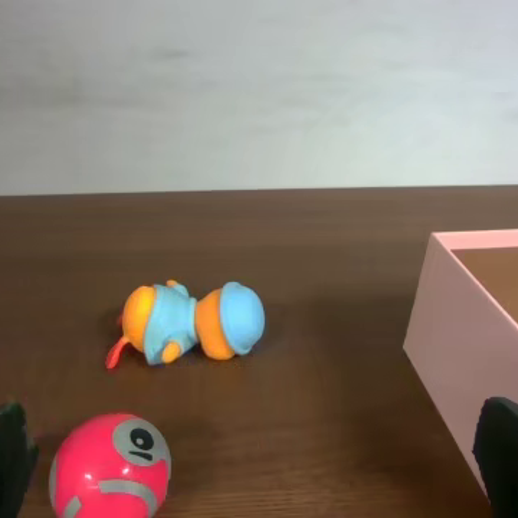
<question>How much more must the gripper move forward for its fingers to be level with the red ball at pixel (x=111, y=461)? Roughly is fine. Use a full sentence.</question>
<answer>Along where the gripper points, the separation between its tips and the red ball at pixel (x=111, y=461) is 0.08 m.</answer>
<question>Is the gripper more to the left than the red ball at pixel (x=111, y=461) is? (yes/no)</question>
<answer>no</answer>
